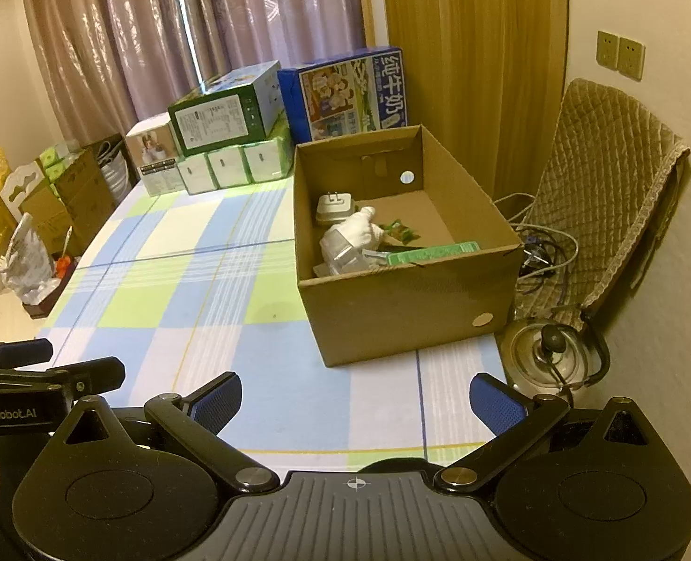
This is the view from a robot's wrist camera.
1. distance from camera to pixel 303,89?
Approximately 61.1 cm.
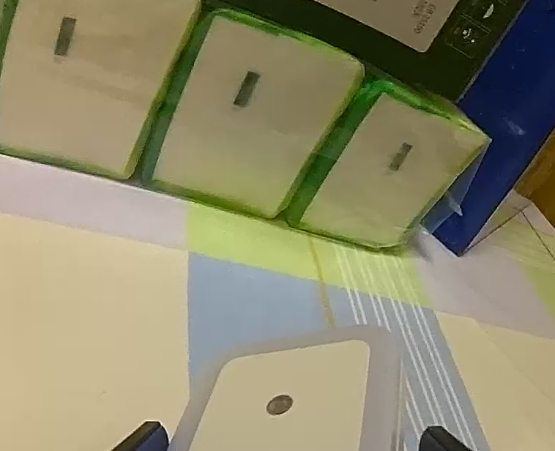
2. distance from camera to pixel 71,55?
Approximately 21.6 cm.
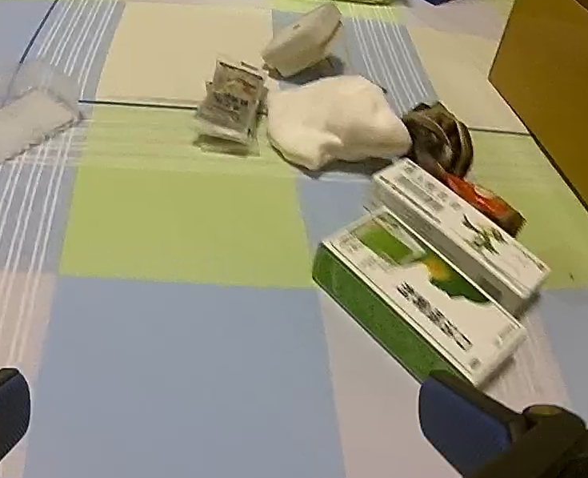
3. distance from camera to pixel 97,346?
Approximately 29.1 cm.
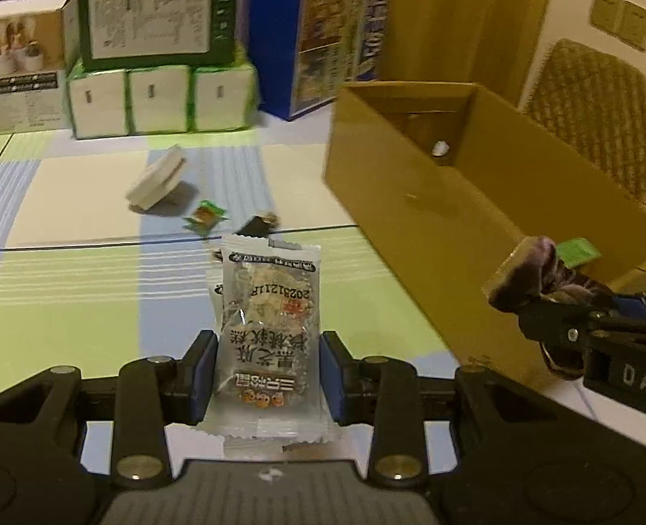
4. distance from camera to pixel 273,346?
Approximately 15.0 cm.
